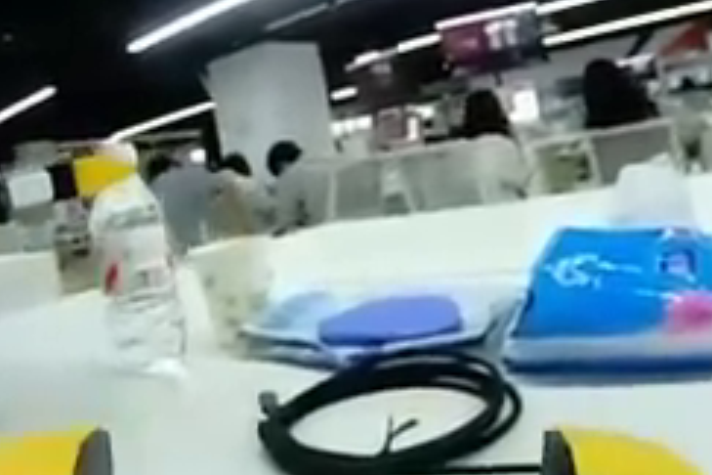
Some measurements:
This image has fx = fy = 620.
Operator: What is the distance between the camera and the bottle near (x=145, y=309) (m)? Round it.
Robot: Approximately 0.44 m.
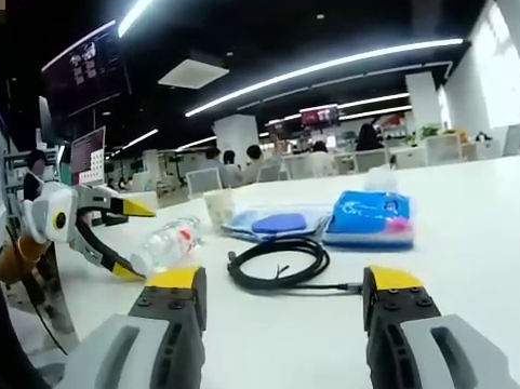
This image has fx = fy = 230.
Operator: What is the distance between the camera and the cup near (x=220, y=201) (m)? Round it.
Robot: Approximately 0.50 m.
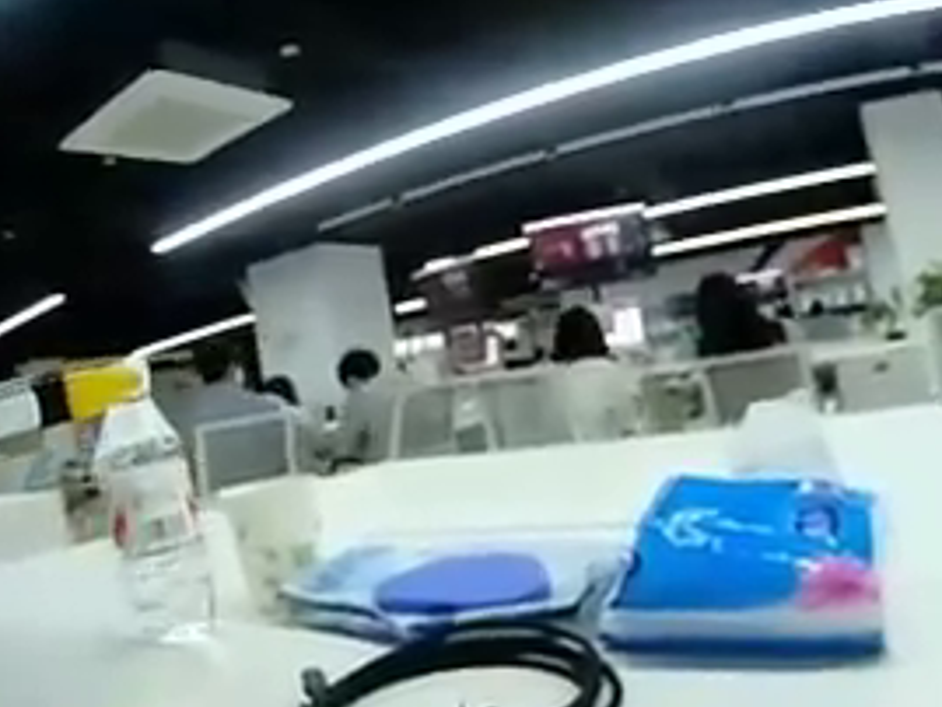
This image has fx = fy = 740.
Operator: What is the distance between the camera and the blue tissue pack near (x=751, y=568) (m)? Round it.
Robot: Approximately 0.29 m.
